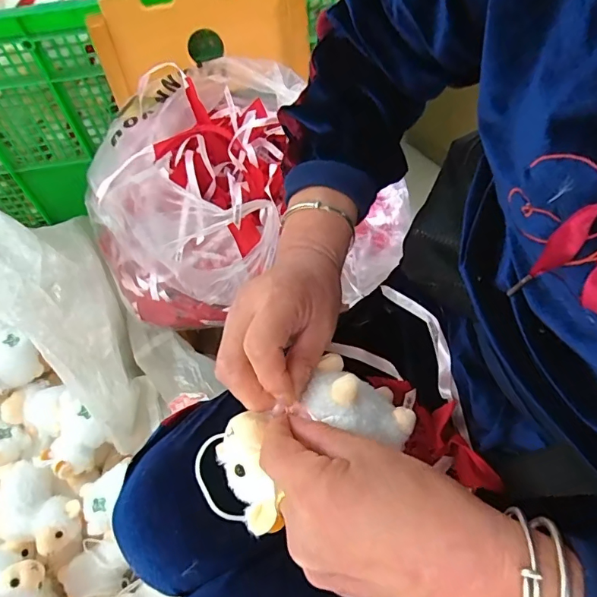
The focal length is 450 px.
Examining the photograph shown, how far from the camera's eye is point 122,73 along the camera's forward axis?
26.12 inches

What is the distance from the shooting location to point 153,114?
2.030 feet

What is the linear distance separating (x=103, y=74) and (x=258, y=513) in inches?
26.07

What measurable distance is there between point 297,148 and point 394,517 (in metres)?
0.286

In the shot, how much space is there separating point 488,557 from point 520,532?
0.019 m

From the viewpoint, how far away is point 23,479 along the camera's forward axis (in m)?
0.557

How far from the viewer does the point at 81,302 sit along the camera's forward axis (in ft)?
1.751

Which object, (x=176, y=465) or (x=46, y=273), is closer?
(x=176, y=465)

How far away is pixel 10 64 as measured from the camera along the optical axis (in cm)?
64.2

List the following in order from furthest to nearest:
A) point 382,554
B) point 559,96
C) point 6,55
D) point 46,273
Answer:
point 6,55 > point 46,273 > point 559,96 > point 382,554

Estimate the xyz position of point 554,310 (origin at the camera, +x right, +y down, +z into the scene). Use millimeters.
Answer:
(154, 7, 271)

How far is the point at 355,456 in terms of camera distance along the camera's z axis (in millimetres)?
230

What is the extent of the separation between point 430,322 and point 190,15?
524 millimetres

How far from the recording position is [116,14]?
56.9 centimetres

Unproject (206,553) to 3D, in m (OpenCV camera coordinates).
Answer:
(-0.059, 0.165, 0.291)

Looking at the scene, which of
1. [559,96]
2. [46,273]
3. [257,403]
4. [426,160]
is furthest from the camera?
[426,160]

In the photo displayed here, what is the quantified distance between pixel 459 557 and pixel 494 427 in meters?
0.153

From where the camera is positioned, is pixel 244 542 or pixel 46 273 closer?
pixel 244 542

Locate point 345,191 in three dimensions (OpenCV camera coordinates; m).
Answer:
(0.037, -0.086, 0.359)

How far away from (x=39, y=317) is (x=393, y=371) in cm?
38.5

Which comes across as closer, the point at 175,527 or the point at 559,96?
the point at 559,96

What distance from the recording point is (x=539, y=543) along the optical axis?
0.201 m

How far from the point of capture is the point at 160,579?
11.63 inches
